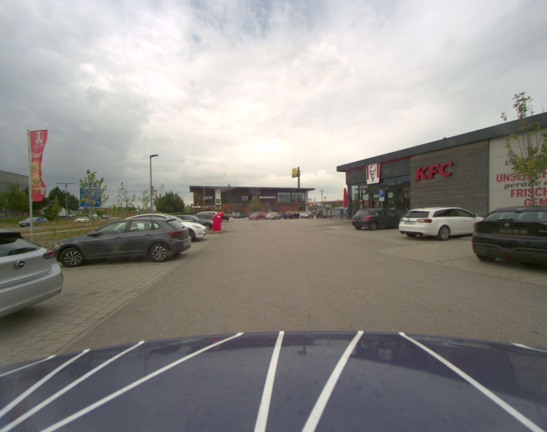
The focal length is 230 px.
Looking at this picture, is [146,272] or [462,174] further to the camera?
[462,174]

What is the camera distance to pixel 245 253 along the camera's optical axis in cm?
950

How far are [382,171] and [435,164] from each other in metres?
5.24

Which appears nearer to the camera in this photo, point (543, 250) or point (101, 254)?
point (543, 250)

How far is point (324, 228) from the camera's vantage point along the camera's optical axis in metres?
19.6

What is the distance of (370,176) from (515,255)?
19.3 meters

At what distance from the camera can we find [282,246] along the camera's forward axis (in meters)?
10.7

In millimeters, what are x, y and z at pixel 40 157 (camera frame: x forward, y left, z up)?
(13291, 12743, 3184)

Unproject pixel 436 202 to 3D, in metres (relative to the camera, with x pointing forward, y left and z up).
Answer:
(16.76, -12.05, 1.02)

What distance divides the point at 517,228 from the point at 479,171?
1208 centimetres

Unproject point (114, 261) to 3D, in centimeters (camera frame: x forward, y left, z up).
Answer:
(736, 485, -140)

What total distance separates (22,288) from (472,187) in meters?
19.9

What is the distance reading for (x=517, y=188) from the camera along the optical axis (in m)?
12.4

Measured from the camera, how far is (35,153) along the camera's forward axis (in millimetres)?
13714

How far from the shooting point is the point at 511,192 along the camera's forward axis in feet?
41.7

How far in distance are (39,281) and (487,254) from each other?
356 inches

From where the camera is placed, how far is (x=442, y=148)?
1611 cm

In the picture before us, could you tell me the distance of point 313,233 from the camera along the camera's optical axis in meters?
15.9

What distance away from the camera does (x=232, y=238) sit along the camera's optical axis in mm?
14811

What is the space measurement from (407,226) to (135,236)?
1089 cm

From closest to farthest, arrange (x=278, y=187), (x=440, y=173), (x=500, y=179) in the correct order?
(x=500, y=179), (x=440, y=173), (x=278, y=187)

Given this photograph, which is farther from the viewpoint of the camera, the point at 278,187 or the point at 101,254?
the point at 278,187

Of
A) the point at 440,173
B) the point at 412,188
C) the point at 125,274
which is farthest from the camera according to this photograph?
the point at 412,188
